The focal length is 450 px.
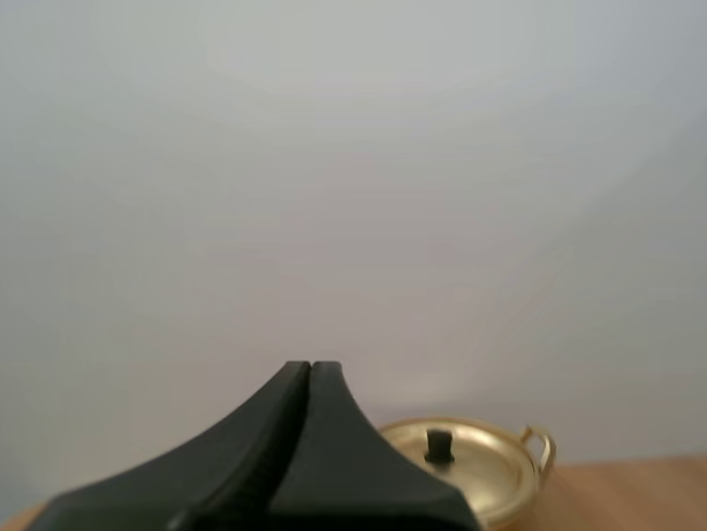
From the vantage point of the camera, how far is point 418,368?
1.649ft

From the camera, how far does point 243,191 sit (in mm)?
468

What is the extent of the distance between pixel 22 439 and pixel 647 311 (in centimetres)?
72.1

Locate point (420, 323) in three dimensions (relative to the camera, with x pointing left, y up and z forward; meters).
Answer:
(-0.075, -0.064, 0.496)

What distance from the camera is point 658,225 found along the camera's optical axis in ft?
1.60

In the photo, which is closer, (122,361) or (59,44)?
(59,44)

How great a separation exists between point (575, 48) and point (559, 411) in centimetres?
39.8

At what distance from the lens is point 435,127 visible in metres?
0.46

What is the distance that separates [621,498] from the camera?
45.4 cm

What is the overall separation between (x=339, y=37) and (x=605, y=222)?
34.4cm

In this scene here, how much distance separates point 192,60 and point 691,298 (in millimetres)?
599

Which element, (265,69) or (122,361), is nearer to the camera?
(265,69)

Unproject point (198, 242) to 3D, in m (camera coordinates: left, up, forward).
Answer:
(0.163, 0.024, 0.476)

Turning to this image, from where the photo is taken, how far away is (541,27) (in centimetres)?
44.9

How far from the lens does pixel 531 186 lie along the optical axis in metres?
0.48

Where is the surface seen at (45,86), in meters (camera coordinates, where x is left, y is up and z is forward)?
(0.304, 0.176, 0.444)

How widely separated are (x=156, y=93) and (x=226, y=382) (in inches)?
12.28

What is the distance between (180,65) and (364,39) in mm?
184

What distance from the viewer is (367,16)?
0.44 metres

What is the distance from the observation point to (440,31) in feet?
1.46
